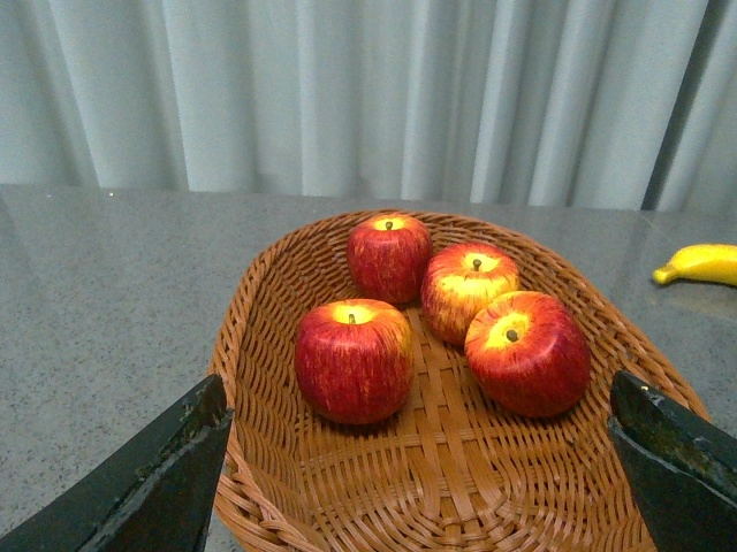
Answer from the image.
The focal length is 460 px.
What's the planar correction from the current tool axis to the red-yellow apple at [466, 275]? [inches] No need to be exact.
right 2 inches, then down 3 inches
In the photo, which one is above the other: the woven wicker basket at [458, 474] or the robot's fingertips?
the robot's fingertips
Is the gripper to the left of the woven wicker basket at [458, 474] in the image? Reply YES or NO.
YES
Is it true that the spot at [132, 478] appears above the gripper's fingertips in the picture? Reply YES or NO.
NO
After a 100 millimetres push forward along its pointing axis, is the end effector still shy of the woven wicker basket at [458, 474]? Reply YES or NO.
NO
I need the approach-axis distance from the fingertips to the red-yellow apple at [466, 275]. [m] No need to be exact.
0.19 metres
